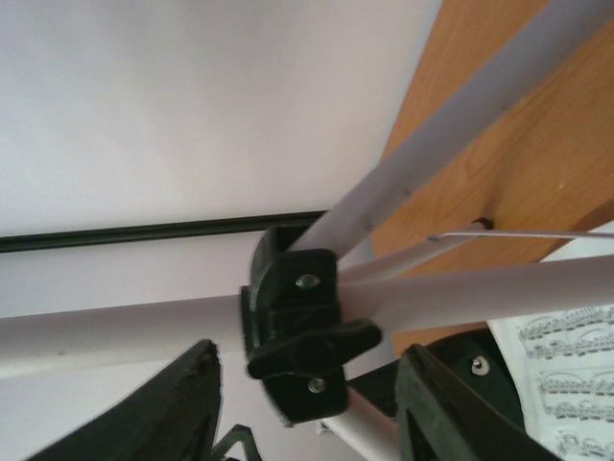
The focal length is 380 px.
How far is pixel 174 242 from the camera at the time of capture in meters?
0.892

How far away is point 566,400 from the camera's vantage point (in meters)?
0.302

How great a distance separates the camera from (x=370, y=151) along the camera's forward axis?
710 mm

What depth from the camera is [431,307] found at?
12.9 cm

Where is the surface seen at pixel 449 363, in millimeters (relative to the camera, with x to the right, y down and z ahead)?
(146, 138, 382)

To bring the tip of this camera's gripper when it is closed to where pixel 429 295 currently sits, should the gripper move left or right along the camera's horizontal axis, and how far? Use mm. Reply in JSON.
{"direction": "right", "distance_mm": 41}

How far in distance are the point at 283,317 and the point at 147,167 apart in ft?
2.096

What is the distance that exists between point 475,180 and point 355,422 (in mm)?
360

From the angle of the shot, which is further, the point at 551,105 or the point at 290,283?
the point at 551,105

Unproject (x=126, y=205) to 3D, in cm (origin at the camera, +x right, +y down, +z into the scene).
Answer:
(-37.4, -4.9, 77.5)

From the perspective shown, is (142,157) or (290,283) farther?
(142,157)

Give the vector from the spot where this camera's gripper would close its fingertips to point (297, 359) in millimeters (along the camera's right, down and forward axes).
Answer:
(-4, 1, 2)

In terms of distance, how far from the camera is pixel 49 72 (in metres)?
0.468

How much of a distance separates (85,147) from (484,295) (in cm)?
64.9

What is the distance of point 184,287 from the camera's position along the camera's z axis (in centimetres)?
84.6

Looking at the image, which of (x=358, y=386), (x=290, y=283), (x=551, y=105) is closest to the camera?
(x=290, y=283)

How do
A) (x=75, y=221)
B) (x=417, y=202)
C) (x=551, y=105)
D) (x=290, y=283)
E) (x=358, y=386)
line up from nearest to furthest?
1. (x=290, y=283)
2. (x=551, y=105)
3. (x=358, y=386)
4. (x=417, y=202)
5. (x=75, y=221)

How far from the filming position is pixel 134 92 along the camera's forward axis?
1.691 ft

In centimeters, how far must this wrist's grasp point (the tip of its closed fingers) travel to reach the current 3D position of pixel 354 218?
4.0

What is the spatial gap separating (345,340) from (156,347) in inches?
2.47

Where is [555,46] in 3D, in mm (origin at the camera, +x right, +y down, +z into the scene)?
(64, -46, 95)

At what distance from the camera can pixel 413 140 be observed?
0.342 ft

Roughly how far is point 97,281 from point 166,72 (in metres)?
0.550

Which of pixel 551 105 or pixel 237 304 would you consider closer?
pixel 237 304

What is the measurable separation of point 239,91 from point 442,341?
424 mm

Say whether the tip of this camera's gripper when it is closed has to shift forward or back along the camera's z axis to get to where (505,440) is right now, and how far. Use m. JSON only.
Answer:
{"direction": "back", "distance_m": 0.042}

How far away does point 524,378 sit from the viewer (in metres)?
0.347
